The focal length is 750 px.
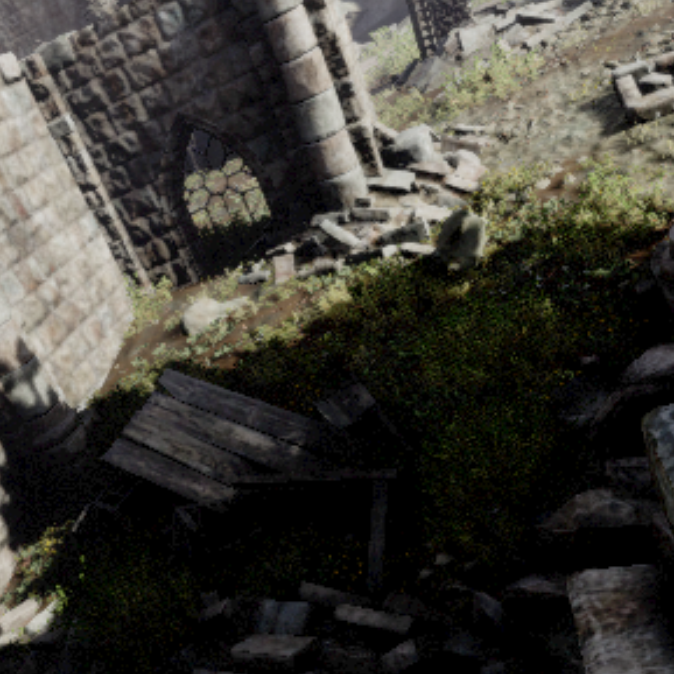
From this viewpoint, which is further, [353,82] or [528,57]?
[528,57]

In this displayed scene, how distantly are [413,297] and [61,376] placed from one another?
545cm

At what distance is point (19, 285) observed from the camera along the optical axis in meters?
10.7

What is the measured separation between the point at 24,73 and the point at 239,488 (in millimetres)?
8521

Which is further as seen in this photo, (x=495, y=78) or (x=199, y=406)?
(x=495, y=78)

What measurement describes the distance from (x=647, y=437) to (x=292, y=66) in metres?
9.38

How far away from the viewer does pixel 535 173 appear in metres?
11.8

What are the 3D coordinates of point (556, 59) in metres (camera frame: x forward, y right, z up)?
(15.03, 3.73, 4.88)

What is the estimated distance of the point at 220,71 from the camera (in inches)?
484

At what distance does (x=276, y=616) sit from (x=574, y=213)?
6723mm

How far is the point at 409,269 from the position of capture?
436 inches

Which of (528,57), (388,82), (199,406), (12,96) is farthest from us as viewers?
(388,82)

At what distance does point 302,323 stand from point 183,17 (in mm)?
5207

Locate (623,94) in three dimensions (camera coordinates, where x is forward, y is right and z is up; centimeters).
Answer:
(1232, 400, 344)

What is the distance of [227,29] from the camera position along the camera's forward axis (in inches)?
473

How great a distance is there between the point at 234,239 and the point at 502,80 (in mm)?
5518

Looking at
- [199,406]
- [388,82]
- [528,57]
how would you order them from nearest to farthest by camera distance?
[199,406] → [528,57] → [388,82]

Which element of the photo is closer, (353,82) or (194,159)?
(353,82)

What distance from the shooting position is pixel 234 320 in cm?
1216

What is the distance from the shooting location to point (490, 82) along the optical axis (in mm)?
15390

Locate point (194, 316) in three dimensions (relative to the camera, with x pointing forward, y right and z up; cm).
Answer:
(1227, -242, 32)

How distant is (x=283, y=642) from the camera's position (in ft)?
19.9

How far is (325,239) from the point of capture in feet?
40.9
